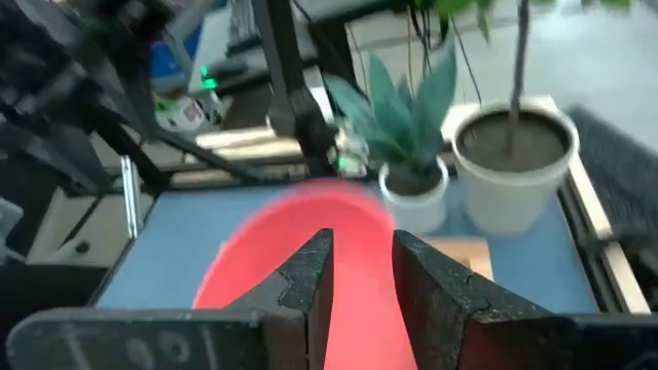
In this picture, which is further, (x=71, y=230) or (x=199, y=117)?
(x=199, y=117)

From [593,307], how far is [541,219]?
0.128 m

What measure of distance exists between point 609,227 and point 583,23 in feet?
7.836

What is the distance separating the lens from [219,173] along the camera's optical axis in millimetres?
722

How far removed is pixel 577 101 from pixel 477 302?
6.882 feet

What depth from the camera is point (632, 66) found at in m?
1.762

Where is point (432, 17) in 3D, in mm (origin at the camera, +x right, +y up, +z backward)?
(400, 671, -1312)

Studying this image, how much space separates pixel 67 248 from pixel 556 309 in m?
0.918

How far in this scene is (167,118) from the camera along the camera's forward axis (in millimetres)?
2213

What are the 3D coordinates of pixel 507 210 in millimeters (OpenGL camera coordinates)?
(216, -28, -407)

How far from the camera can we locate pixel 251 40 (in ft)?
3.496

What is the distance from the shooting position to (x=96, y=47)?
8.39 inches

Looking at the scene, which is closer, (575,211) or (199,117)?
(575,211)

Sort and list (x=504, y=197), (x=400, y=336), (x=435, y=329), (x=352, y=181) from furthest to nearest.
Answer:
(x=352, y=181)
(x=504, y=197)
(x=400, y=336)
(x=435, y=329)

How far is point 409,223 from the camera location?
0.477 m

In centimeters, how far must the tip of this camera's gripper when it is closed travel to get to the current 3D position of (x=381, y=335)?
12.1

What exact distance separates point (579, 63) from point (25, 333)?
2.454 meters

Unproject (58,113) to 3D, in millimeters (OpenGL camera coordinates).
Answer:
(-206, 56, -249)

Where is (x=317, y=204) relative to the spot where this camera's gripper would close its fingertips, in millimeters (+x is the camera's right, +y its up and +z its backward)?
(-20, 8, -113)

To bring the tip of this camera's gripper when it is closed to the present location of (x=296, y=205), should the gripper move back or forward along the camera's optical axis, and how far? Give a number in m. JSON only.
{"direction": "forward", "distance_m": 0.118}

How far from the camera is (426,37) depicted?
4.528ft

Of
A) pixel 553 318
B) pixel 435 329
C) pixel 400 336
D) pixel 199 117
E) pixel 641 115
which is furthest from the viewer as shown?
pixel 199 117

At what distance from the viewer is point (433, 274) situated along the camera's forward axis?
72 mm

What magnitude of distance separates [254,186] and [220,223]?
10.3 centimetres

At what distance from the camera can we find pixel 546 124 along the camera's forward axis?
1.321ft

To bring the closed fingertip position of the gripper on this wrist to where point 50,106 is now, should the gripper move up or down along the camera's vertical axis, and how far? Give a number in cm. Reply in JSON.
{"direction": "up", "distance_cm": 7.8}

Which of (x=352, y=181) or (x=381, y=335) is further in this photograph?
(x=352, y=181)
